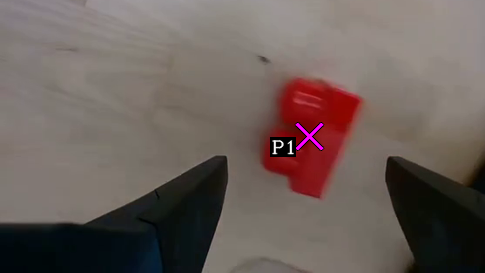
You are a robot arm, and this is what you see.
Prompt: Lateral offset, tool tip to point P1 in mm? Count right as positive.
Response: 5

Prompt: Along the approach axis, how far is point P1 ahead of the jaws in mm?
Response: 50

